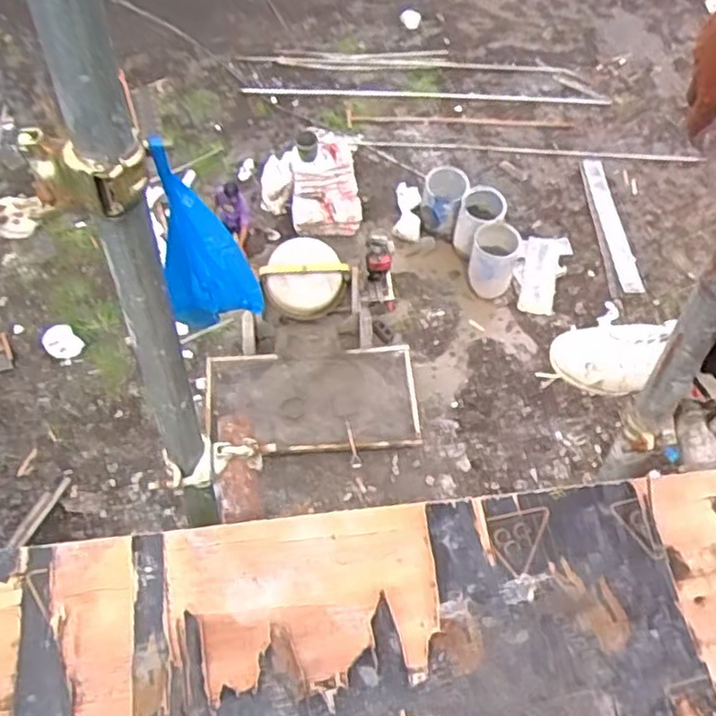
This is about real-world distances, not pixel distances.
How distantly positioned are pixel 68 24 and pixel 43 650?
585 millimetres

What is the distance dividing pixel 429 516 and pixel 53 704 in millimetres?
430

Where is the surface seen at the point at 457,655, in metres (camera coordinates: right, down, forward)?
(0.104, 0.313, 0.716)

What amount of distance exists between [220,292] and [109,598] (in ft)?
1.125

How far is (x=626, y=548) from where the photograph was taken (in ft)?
2.555

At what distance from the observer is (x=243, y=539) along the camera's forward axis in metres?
0.756

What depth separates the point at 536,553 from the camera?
2.526 ft

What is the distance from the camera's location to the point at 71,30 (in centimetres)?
43.8

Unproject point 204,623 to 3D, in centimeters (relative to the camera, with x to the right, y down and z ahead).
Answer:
(-16.1, 27.7, 71.0)

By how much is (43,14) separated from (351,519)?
55.9 cm

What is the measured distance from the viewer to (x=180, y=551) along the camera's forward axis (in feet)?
2.443

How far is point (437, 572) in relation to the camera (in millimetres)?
755

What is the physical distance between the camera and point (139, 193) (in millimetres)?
542

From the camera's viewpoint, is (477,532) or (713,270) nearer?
(713,270)

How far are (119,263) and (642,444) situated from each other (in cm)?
69.6

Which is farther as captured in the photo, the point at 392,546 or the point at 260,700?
the point at 392,546

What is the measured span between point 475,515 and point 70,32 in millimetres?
611

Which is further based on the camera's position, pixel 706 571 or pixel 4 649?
pixel 706 571

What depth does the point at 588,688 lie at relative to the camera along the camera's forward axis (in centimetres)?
71.3

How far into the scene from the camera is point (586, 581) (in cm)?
76.1

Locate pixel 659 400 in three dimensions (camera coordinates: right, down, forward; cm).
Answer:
(38.2, 5.4, 86.3)
